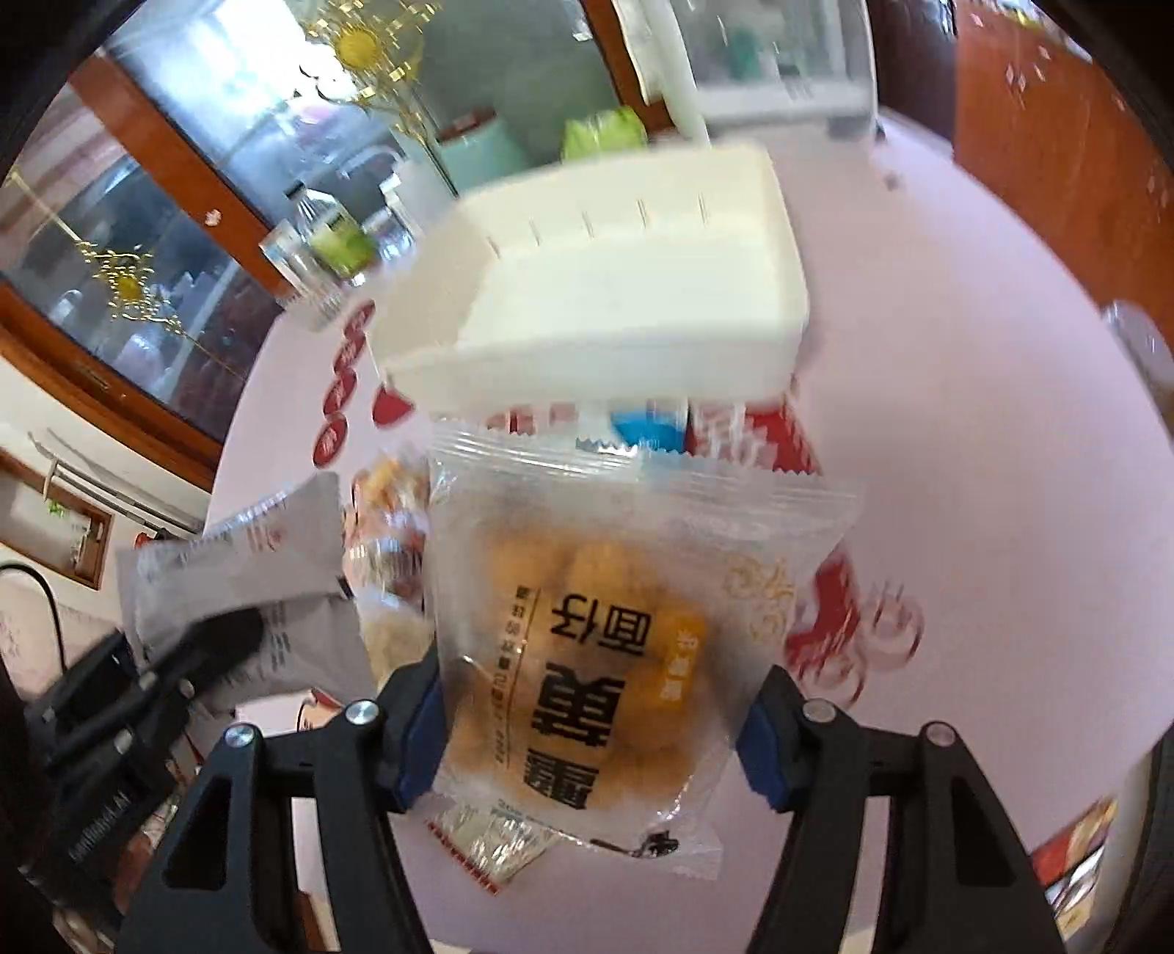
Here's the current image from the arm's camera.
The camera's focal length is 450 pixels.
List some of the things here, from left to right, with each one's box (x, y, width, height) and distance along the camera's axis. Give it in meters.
- green label bottle: [290, 185, 87, 95], 0.490 m
- white plastic bin: [368, 144, 441, 270], 0.357 m
- green plastic bag: [562, 106, 86, 55], 0.395 m

